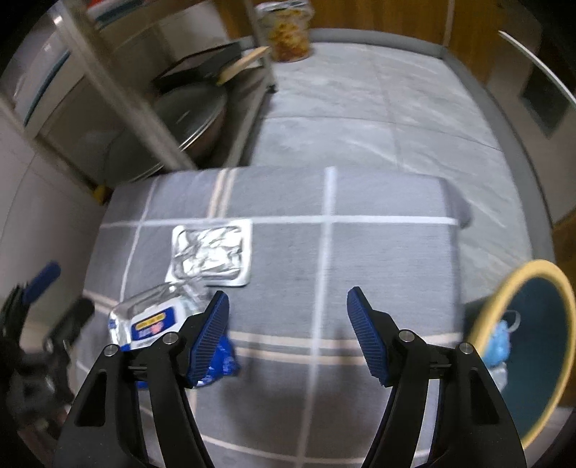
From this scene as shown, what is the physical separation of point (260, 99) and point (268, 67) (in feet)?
0.580

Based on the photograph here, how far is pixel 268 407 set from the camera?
0.159 metres

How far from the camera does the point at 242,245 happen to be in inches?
8.64

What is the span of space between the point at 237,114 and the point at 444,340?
59.3 cm

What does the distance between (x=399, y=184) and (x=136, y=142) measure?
1.599 ft

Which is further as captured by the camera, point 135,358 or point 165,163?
point 165,163

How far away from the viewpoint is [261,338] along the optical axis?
0.186 m

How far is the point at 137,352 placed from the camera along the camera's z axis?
66mm

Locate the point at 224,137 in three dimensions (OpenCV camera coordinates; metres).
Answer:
(-0.149, -0.230, 0.458)

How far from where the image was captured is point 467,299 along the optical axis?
0.348 metres

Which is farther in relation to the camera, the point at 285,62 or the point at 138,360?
the point at 285,62

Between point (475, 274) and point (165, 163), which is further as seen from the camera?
point (475, 274)

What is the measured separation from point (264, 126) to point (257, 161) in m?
0.147

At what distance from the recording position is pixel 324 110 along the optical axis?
60.5 centimetres

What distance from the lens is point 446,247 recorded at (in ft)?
0.589

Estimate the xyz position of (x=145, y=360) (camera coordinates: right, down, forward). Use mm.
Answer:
(-56, 48, 64)

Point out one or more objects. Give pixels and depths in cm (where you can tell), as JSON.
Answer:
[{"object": "snack tub", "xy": [288, 32]}, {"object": "foil tray", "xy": [212, 252], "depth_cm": 21.7}, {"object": "pack", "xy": [151, 320], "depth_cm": 18.3}, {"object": "metal rack", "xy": [119, 83]}, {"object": "big pan lid", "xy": [187, 119], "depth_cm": 33.3}, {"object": "grey tiled floor", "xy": [396, 107], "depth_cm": 57.2}]

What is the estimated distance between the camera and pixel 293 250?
0.690 feet
